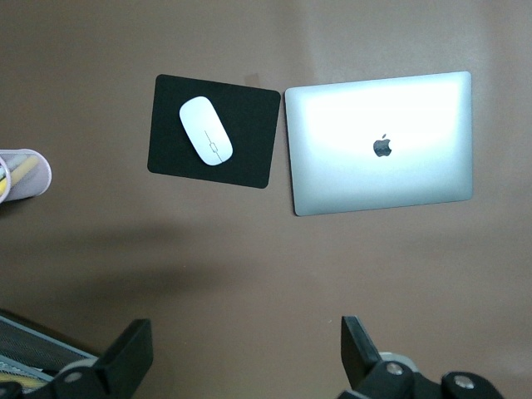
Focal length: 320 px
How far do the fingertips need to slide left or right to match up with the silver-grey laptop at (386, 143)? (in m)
0.205 m right
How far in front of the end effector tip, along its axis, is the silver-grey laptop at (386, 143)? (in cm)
37.9 cm
